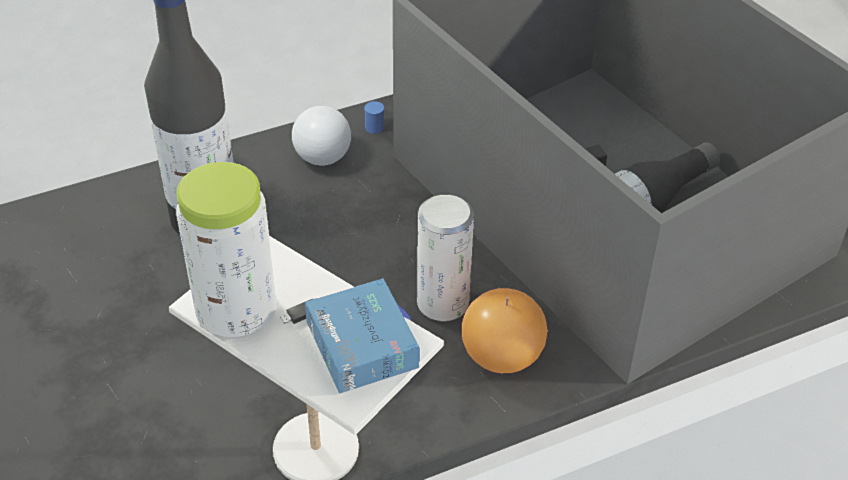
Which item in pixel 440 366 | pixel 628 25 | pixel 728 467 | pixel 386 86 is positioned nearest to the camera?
pixel 728 467

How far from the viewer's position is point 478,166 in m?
1.26

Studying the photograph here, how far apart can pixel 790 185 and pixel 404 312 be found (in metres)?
0.39

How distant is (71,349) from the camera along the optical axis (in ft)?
4.01

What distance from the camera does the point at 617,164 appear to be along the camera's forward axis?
1413mm

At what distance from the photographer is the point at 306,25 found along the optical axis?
10.071ft

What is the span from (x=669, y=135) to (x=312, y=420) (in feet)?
1.95

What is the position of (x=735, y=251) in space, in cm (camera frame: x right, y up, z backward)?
(29.3, -1.1, -116.2)

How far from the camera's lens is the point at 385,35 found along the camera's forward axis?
304.4 centimetres

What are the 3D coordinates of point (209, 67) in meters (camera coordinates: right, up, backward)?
(-0.209, 0.168, -1.202)

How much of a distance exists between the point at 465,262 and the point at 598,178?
0.569 feet

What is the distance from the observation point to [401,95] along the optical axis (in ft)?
4.40

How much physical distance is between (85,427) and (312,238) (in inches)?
12.47

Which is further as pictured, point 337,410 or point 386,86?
point 386,86

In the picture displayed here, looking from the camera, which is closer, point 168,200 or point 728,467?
point 728,467

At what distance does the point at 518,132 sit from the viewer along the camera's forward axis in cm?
117.0

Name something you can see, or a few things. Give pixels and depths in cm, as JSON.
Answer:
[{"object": "can", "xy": [444, 257], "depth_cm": 117.8}, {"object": "ball", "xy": [321, 135], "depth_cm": 136.3}]

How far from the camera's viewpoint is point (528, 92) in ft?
4.88
